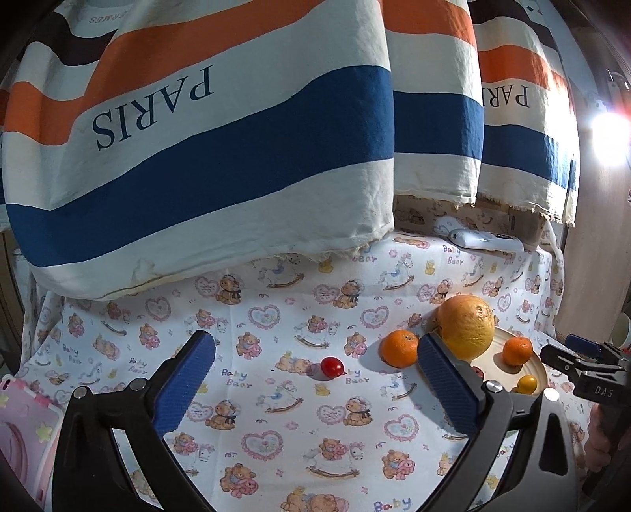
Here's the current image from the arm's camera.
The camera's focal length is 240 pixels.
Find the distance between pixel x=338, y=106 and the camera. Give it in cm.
Pixel x=338, y=106 is at a depth of 12.0 cm.
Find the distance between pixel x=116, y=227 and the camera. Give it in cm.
Pixel x=116, y=227 is at a depth of 15.8 cm.
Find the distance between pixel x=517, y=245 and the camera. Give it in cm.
Pixel x=517, y=245 is at a depth of 27.3 cm.
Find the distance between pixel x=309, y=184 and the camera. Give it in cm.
Pixel x=309, y=184 is at a depth of 14.1 cm.
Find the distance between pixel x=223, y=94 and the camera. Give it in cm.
Pixel x=223, y=94 is at a depth of 14.5 cm.
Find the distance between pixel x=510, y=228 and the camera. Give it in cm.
Pixel x=510, y=228 is at a depth of 35.1 cm.
